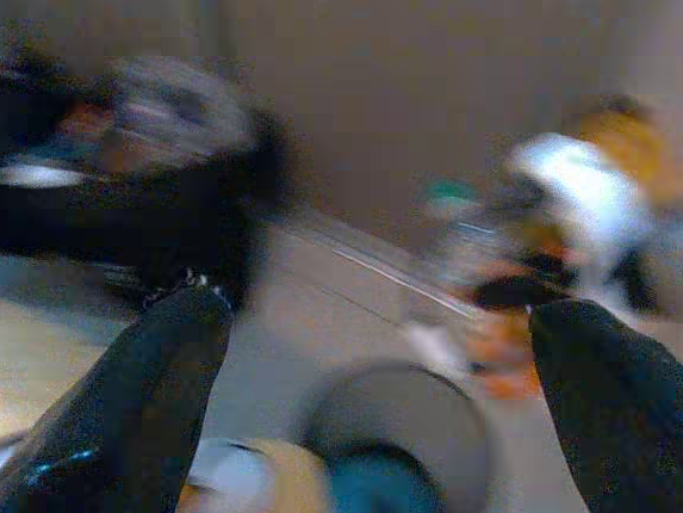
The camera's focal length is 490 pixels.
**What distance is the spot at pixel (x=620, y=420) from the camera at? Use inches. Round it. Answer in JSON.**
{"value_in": 3}

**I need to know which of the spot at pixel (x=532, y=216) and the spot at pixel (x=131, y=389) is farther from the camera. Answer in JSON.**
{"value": "spot at pixel (x=532, y=216)"}

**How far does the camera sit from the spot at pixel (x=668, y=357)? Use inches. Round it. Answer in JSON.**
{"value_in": 3}

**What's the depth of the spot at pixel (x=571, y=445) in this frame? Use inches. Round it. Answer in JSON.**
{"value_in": 3}

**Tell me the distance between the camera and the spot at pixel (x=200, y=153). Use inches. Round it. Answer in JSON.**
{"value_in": 34}

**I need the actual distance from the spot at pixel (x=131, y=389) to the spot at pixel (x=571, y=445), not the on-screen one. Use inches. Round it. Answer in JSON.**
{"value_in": 3}

